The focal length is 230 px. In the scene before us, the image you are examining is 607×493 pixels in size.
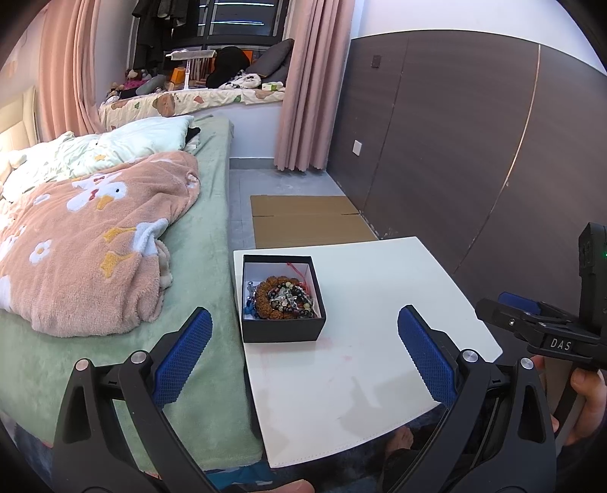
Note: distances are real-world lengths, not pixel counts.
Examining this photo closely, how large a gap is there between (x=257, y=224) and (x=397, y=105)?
3.324ft

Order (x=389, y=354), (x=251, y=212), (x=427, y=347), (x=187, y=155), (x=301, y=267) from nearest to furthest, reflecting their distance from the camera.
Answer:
(x=427, y=347) → (x=389, y=354) → (x=301, y=267) → (x=187, y=155) → (x=251, y=212)

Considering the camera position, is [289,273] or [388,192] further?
[388,192]

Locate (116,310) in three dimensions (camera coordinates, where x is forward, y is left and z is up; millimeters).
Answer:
(238, 260, -94)

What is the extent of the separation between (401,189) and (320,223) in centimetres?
50.2

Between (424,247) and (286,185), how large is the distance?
1.302 m

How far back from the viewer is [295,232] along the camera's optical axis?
1.252 meters

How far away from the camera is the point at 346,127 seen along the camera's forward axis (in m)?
1.554

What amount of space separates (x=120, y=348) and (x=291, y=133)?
1.653 m

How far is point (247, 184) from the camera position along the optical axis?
161.4cm

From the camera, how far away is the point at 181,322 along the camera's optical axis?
11.68 inches

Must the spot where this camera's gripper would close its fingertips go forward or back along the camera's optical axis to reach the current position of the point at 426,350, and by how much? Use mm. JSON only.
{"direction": "back", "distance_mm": 53}

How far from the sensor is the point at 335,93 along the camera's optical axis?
57.74 inches

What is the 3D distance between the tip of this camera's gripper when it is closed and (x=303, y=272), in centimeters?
24.9

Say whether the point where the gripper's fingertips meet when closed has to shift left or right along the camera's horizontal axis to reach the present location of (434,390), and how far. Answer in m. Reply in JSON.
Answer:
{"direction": "right", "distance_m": 0.051}

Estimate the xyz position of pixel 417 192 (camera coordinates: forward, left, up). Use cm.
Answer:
(98.5, -53.6, 23.6)

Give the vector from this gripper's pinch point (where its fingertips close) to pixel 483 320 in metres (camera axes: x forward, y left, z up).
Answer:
(0.010, -0.147, -0.028)

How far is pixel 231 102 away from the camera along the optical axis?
1433 mm

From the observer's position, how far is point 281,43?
1456 mm

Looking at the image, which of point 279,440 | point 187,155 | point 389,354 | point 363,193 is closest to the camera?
point 279,440

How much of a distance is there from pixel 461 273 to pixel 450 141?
534 mm

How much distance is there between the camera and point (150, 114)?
4.142ft

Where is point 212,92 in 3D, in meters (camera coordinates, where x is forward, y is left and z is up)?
(1.354, 0.664, 1.100)

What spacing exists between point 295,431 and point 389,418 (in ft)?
0.405

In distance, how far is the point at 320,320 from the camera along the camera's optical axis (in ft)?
0.914

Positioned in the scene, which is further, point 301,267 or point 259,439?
point 301,267

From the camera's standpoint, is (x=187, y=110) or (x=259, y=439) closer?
(x=259, y=439)
